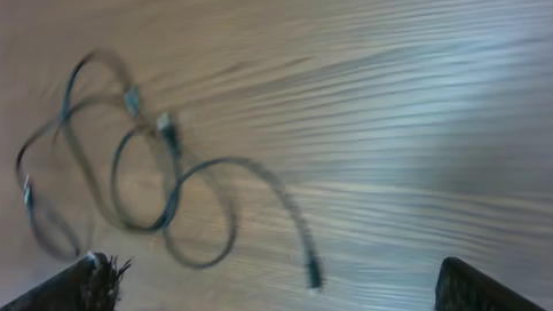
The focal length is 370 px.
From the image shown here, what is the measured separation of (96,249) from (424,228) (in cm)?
42.2

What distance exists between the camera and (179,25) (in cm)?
41.5

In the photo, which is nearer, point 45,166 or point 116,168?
point 116,168

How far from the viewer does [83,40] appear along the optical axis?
489 mm

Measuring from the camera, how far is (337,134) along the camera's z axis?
13.51 inches

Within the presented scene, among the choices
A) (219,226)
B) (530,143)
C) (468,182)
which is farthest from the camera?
(219,226)

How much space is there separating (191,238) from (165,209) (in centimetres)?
4.9

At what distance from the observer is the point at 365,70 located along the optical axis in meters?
0.325

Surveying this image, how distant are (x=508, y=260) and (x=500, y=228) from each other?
0.026 meters

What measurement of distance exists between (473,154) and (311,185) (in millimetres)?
143

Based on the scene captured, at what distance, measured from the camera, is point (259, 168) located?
384 mm

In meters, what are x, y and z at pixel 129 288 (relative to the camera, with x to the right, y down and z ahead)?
(-0.189, 0.172, 0.487)

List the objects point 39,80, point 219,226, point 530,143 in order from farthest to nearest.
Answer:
point 39,80 > point 219,226 > point 530,143

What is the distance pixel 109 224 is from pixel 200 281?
0.515 ft

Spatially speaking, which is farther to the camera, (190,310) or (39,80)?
(39,80)

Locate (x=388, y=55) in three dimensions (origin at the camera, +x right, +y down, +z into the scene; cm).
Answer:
(9.7, -8.7, 31.6)

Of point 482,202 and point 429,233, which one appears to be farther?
point 429,233

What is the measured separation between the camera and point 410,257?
1.062ft

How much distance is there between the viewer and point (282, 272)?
383 mm

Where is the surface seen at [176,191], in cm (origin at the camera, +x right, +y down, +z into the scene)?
(-11.6, 4.2, 43.7)

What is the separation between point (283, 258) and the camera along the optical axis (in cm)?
38.1

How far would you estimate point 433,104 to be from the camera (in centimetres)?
30.3

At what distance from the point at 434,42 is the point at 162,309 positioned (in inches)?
16.71
